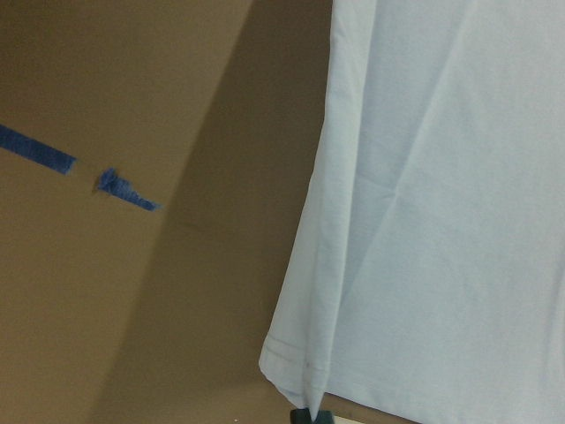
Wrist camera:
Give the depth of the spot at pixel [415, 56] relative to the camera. Roughly 26.9 cm
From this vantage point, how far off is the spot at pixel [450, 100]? Roughly 28.0 cm
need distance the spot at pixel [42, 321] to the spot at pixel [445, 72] Roughly 28.6 cm
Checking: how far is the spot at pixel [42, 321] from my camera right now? Roughly 21.1 cm
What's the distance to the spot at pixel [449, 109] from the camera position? Roughly 28.1 cm
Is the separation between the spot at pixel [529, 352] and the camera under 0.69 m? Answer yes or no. Yes
